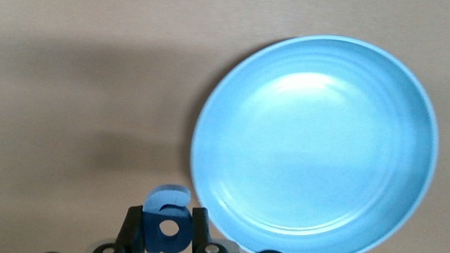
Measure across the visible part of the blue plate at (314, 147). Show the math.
Physical size ≈ 19.6 cm
Edge pixels: (198, 121), (432, 175)
Size in pixels = √((432 − 198)² + (175 − 121)²) = 240 px
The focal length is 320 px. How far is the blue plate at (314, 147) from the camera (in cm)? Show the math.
Depth = focal length × physical size / size in pixels = 320 × 19.6 / 240 = 26.1 cm
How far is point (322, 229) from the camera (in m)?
0.286
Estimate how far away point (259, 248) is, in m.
0.277
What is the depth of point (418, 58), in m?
0.263
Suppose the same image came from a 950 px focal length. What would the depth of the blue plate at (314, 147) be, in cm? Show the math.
Depth = focal length × physical size / size in pixels = 950 × 19.6 / 240 = 77.6 cm
